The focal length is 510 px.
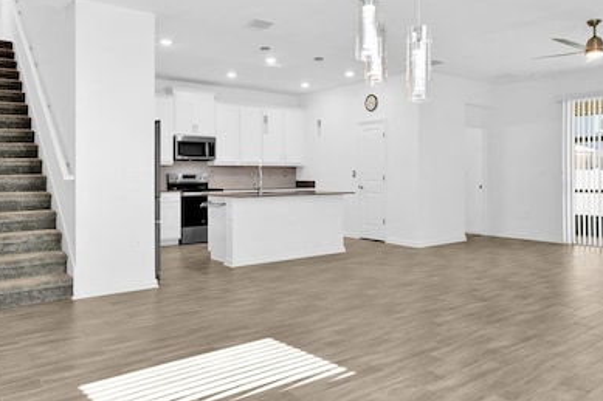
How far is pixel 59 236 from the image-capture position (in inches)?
213

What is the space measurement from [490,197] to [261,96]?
4.86m

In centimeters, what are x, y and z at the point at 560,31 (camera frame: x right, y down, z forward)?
(300, -196, 579)

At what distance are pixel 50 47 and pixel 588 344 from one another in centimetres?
592

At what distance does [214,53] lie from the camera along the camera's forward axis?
7113 millimetres

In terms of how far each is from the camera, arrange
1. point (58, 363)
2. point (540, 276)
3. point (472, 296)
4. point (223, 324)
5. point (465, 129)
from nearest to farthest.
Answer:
1. point (58, 363)
2. point (223, 324)
3. point (472, 296)
4. point (540, 276)
5. point (465, 129)

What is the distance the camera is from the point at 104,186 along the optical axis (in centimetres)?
508

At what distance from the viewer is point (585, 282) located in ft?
17.8

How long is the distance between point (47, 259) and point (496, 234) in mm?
7421

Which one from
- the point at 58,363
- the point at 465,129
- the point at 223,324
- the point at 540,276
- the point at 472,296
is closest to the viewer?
the point at 58,363

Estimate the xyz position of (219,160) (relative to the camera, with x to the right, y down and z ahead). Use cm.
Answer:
(-149, -75, 939)

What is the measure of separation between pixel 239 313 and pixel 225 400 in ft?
5.47

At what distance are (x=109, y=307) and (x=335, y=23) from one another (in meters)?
3.72

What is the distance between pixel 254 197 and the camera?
6.80m

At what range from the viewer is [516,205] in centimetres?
906

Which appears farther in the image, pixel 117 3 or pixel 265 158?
pixel 265 158

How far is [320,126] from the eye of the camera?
10.2 meters

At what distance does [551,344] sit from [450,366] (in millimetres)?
874

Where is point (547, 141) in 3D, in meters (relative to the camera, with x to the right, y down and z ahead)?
(4.16, -1.00, 8.55)

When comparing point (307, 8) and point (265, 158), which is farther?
point (265, 158)

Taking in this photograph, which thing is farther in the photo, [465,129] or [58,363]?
[465,129]

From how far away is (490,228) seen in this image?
9.48 metres

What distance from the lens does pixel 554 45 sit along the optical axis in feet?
21.3
